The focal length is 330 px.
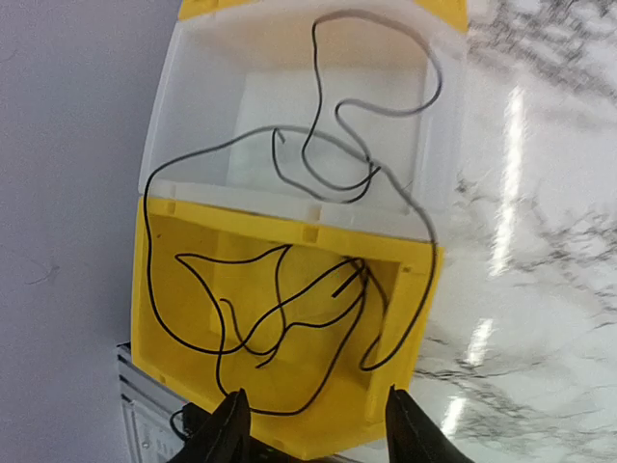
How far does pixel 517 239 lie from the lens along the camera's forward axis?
17.3cm

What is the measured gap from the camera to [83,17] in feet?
0.681

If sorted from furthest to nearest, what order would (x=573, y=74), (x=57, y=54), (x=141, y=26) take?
(x=141, y=26), (x=57, y=54), (x=573, y=74)

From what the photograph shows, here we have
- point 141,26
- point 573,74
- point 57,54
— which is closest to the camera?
point 573,74

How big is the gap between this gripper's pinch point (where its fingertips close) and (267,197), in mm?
93

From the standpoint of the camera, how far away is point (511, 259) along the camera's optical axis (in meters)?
0.174

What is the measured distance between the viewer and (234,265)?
24.8cm

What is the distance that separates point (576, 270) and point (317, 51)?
0.707 feet

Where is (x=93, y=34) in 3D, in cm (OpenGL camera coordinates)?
(-21.7, 20.0, -22.5)

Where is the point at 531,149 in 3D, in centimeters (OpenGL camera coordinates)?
(13.5, 5.5, -16.6)

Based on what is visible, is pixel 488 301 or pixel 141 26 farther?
pixel 141 26

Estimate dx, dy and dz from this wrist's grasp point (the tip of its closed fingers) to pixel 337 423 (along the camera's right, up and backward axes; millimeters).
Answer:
(13, -55, -75)

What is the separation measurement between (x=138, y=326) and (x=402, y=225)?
176mm

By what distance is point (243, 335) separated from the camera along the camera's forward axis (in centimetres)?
24.6

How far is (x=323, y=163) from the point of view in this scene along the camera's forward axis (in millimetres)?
217

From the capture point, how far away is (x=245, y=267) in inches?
9.62

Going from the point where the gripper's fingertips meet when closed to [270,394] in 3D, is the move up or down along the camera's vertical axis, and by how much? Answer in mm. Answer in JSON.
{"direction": "down", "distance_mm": 46}

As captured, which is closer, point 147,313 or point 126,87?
point 147,313

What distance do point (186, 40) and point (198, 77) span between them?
1.09 inches

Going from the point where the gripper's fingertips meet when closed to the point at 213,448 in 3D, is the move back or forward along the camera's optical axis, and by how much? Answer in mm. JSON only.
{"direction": "back", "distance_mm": 32}

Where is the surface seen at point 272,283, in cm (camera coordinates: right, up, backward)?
(-3.1, -3.3, -23.5)

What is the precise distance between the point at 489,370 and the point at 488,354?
1.2 cm

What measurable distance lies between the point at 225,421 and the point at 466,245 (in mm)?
167

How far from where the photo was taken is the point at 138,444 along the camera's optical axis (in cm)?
33.1

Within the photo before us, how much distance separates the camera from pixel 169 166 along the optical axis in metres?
0.193

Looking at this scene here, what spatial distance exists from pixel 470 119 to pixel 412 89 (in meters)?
0.043
